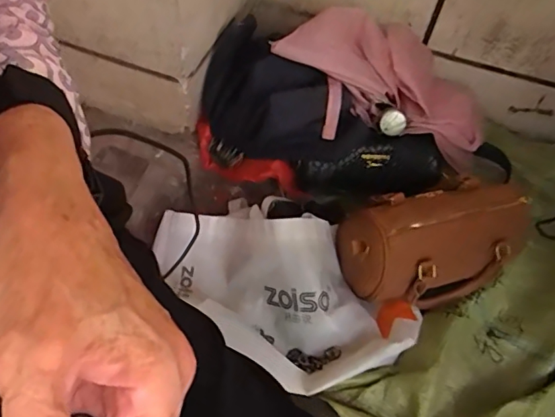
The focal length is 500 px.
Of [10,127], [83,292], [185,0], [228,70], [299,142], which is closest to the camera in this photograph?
[83,292]

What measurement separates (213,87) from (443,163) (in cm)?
38.8

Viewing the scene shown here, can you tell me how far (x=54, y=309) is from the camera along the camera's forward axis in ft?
0.531

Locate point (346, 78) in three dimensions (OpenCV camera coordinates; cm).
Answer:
(9.7, -18.3, 70.4)

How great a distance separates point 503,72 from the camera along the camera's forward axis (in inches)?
32.28

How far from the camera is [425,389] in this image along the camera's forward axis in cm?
61.2

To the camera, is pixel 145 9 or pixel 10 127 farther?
pixel 145 9

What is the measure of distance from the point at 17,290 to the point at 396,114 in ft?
2.010

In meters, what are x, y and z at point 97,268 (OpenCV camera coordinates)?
(-0.064, 0.021, 0.178)

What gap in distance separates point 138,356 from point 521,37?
798mm

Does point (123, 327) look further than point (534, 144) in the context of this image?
No

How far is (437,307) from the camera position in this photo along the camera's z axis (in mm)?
690

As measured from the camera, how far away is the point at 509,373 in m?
0.673

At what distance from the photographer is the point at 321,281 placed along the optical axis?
25.63 inches

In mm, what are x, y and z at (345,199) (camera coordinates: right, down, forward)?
(105, -14, 767)

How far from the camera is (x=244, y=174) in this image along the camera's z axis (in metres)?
0.784

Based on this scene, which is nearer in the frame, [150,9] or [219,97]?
[150,9]

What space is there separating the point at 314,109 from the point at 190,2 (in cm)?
21.5

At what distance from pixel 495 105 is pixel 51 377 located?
2.855 feet

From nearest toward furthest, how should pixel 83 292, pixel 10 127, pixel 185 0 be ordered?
pixel 83 292 < pixel 10 127 < pixel 185 0

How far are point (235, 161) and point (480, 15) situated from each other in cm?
43.7

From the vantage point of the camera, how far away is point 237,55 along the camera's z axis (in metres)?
0.798

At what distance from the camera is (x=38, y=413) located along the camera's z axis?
15.3cm
